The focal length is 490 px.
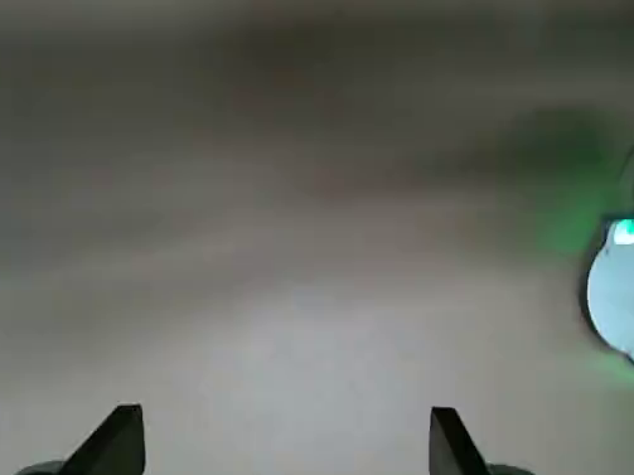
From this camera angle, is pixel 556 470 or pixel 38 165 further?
pixel 556 470

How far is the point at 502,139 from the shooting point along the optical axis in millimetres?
592

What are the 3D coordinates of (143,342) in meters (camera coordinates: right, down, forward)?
(-0.163, 0.098, 0.453)

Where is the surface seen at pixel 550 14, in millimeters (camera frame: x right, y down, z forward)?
(298, -285, 632)

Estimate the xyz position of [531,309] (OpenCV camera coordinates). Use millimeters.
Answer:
(256, 86, 579)

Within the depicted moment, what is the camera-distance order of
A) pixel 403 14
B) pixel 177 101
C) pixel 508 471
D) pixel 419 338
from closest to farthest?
pixel 508 471 → pixel 177 101 → pixel 419 338 → pixel 403 14

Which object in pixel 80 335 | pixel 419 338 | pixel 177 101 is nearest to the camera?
pixel 80 335

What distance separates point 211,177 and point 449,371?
1.090 feet

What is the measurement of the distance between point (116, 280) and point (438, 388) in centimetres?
35.4

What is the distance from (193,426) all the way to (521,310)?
39.0 cm

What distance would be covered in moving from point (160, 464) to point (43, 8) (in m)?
0.440

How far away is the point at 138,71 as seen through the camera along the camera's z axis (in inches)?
18.85

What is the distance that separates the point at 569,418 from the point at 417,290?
0.835 feet

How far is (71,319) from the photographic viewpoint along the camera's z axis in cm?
43.8

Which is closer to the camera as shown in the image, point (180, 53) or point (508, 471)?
point (508, 471)

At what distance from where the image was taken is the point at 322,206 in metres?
0.518

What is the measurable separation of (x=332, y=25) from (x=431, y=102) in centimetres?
14.1

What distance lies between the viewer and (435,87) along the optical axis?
572 millimetres

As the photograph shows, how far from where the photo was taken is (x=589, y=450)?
58.2 cm

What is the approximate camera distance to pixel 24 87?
44.8cm

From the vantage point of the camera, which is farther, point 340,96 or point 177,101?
point 340,96

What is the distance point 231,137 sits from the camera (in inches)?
19.60

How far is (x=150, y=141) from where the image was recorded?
47.5 cm
